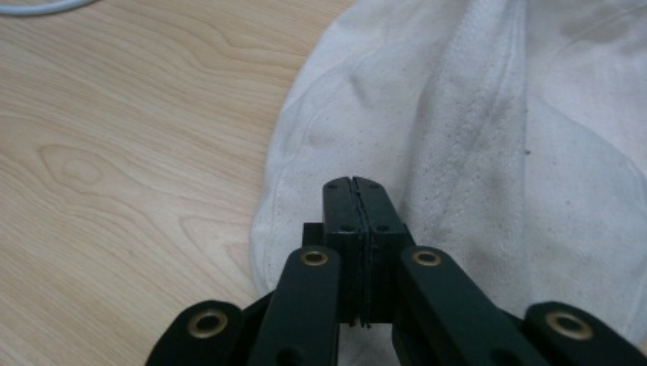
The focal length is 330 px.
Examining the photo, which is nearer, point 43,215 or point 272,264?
point 272,264

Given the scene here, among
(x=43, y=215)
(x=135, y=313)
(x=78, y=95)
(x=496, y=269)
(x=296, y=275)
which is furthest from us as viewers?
(x=78, y=95)

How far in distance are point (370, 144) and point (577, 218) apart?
0.09 meters

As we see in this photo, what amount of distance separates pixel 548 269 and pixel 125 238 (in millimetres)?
180

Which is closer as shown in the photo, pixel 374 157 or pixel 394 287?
pixel 394 287

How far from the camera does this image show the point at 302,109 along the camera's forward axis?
0.18m

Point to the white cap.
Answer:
(490,145)

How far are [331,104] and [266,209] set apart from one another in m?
0.07

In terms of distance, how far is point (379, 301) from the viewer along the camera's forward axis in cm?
8.0

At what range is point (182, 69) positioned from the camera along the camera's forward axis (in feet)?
0.69

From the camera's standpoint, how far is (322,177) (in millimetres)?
163

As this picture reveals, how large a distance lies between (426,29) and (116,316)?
21.6 cm

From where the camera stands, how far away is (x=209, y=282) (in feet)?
0.47

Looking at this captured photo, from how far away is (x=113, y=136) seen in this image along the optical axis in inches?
7.27

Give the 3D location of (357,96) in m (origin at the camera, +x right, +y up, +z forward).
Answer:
(0.019, 0.047, 0.180)

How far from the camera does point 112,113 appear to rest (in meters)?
0.19

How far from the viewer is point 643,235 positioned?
4.87 inches

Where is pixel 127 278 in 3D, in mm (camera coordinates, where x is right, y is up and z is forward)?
(-85, -42, 144)
